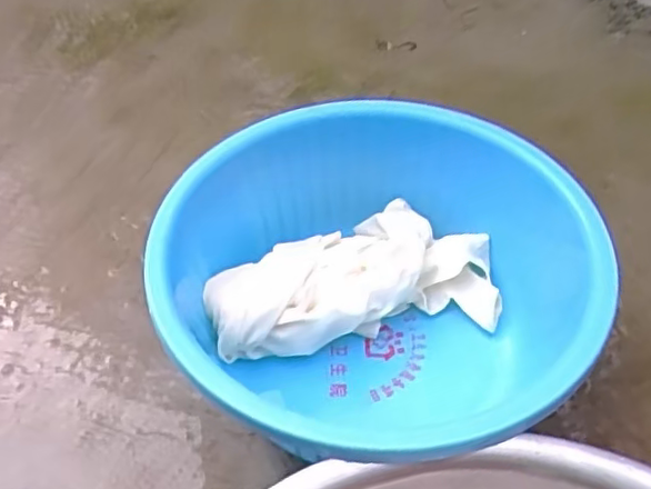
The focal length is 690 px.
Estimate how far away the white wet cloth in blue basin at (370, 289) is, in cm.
65.8
